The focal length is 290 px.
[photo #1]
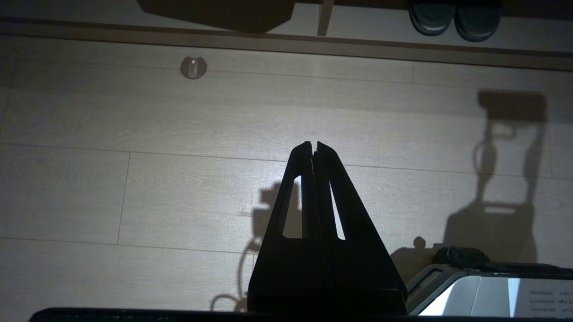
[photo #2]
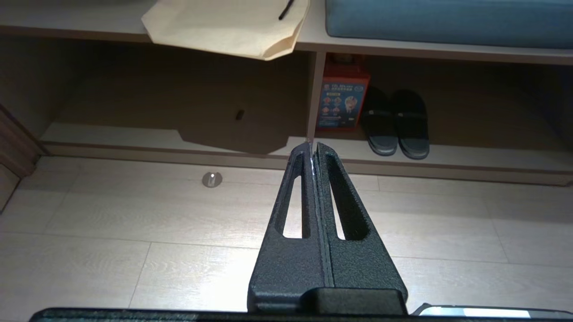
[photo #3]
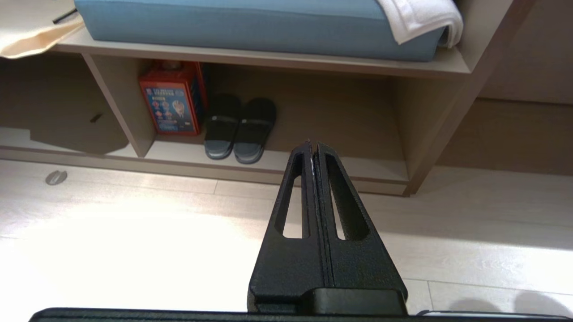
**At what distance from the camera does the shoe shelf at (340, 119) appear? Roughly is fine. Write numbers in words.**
Ninety-eight centimetres.

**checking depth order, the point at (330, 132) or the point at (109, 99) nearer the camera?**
The point at (109, 99).

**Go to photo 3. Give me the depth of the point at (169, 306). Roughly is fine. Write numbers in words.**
Sixty-seven centimetres.

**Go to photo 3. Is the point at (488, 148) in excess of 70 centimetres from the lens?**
Yes.

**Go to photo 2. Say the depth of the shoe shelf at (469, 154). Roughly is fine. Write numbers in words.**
Eighty-five centimetres.

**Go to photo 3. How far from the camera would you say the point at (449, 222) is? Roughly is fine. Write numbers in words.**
Eighty-three centimetres.

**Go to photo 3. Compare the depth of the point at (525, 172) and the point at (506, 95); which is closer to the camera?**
The point at (525, 172).

